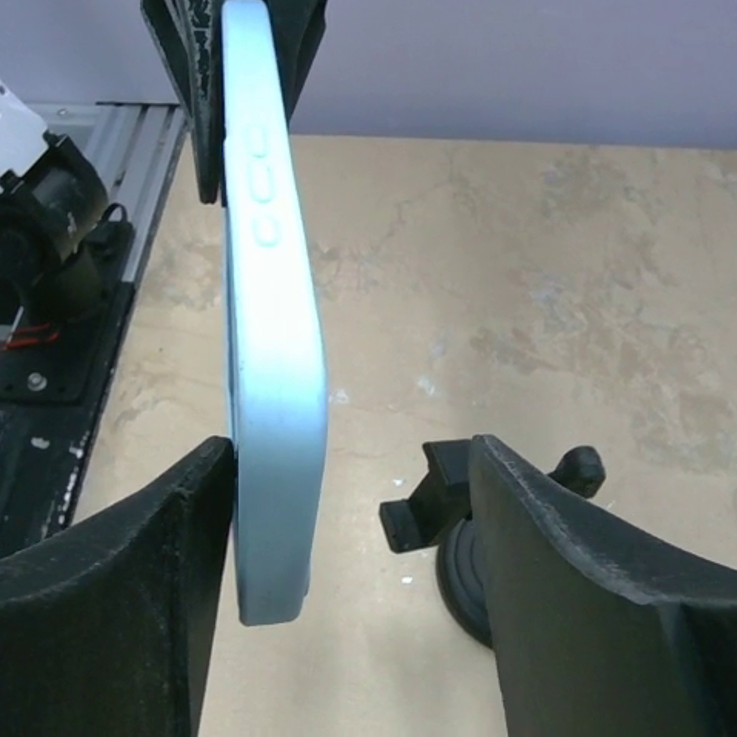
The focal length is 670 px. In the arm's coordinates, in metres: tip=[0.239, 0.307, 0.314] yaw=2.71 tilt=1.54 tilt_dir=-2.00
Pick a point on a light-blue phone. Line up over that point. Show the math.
Light-blue phone: pixel (273, 306)
Going straight down, the gripper lands at: (354, 716)
Error right in the picture ≈ -0.011 m
Error up in the picture ≈ -0.013 m (measured parallel to the ground, though from here the point appears above the landing spot)
Picture right, in the arm's axes = (cos(yaw), sin(yaw)) = (cos(2.71), sin(2.71)) = (-0.908, 0.418)
Picture up, in the arm's axes = (-sin(yaw), cos(yaw)) = (-0.418, -0.908)
Move = error right * picture right + error up * picture up = -0.011 * (-0.908, 0.418) + (-0.013) * (-0.418, -0.908) = (0.015, 0.007) m
Target = tip + move = (0.239, 0.307) + (0.015, 0.007) = (0.254, 0.314) m
Length of the move = sqrt(0.015^2 + 0.007^2) = 0.017 m
Lined up already (within 0.02 m)? 0.017 < 0.02, so yes
